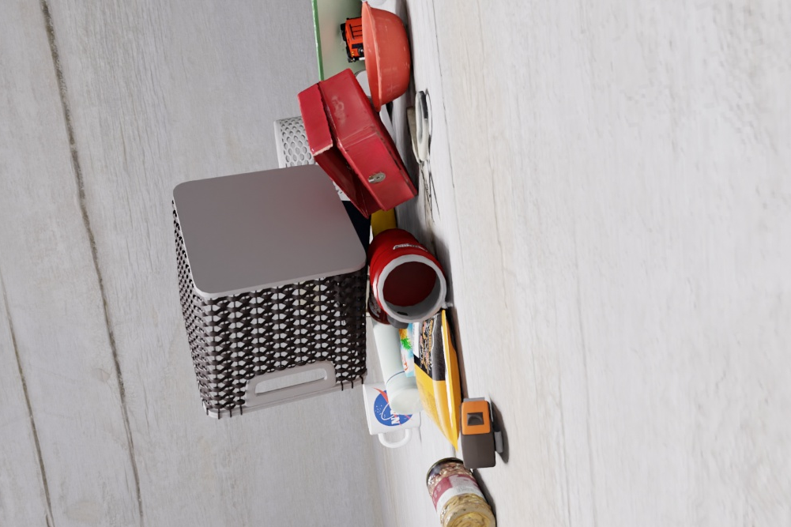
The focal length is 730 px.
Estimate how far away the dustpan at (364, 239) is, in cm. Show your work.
Edges: (340, 191), (365, 319)
Actual size across the line of sight ~ 21.8 cm
Apparent size = sqrt((365 - 340)**2 + (319 - 191)**2) = 130 px
Distance from the camera = focal length * actual size / apparent size = 730 * 21.8 / 130 = 122.4 cm
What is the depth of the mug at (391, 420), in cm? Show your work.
Edges: (363, 385), (420, 425)
Actual size across the line of sight ~ 12.7 cm
Apparent size = sqrt((420 - 363)**2 + (425 - 385)**2) = 70 px
Distance from the camera = focal length * actual size / apparent size = 730 * 12.7 / 70 = 132.4 cm
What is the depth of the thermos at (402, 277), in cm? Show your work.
Edges: (400, 228), (400, 327)
Actual size across the line of sight ~ 12.3 cm
Apparent size = 327 - 228 = 99 px
Distance from the camera = focal length * actual size / apparent size = 730 * 12.3 / 99 = 90.7 cm
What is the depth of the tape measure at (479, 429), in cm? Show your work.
Edges: (479, 397), (484, 467)
Actual size across the line of sight ~ 6.6 cm
Apparent size = sqrt((484 - 479)**2 + (467 - 397)**2) = 70 px
Distance from the camera = focal length * actual size / apparent size = 730 * 6.6 / 70 = 68.8 cm
